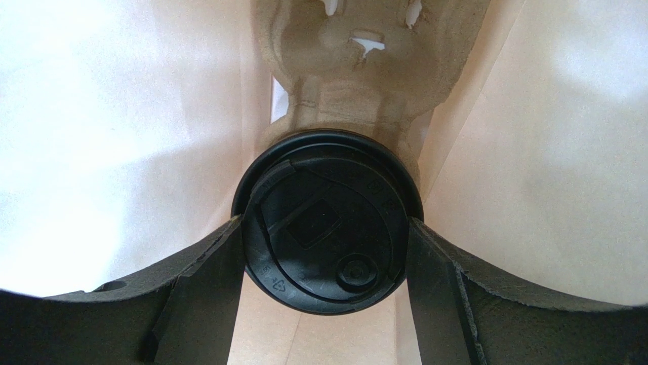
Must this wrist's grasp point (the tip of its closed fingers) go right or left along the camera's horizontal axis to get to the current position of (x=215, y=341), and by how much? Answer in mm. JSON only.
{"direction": "left", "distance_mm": 36}

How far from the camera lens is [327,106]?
159 millimetres

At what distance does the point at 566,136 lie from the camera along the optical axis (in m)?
0.20

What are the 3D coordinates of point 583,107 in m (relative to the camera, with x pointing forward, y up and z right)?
(0.191, 0.046, 0.150)

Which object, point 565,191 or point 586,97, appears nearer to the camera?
point 586,97

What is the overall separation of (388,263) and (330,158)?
5.1 centimetres

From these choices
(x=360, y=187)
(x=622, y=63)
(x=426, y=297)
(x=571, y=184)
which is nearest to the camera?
(x=426, y=297)

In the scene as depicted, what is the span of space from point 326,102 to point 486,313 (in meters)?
0.12

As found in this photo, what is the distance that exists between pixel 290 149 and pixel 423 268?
72mm

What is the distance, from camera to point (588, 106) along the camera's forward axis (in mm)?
190

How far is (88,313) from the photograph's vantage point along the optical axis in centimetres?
4.9

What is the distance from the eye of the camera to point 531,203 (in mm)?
223

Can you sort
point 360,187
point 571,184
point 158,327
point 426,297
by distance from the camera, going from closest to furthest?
point 158,327 < point 426,297 < point 360,187 < point 571,184

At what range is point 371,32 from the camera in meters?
0.15

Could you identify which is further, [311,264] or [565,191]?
[565,191]

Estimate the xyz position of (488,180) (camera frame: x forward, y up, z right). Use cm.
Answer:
(21.8, 0.4, 10.6)

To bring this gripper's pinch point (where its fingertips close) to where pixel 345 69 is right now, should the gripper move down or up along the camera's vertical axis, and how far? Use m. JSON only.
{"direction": "up", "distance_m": 0.075}

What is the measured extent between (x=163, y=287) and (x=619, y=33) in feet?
0.78

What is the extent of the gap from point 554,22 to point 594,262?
0.16m

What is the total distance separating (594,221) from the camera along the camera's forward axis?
0.22 meters

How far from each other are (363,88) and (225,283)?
107mm

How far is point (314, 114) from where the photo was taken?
15.9 cm

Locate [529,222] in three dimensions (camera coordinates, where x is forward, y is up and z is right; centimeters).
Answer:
(22.5, -2.6, 13.8)

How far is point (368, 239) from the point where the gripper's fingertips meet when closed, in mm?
20

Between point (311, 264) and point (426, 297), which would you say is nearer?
point (426, 297)

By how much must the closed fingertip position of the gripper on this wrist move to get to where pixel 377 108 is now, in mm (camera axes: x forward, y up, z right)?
(12, 57, 25)

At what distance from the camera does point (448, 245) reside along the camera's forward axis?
111 millimetres
